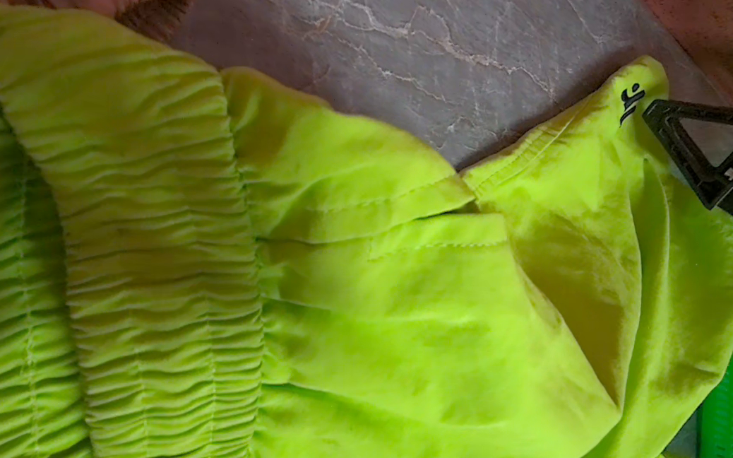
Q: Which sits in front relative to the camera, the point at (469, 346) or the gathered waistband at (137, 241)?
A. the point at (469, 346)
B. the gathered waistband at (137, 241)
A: B. the gathered waistband at (137, 241)
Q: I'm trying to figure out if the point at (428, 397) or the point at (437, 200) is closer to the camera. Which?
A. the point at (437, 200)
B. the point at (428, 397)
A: A. the point at (437, 200)
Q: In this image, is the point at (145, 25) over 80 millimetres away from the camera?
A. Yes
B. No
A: A. Yes
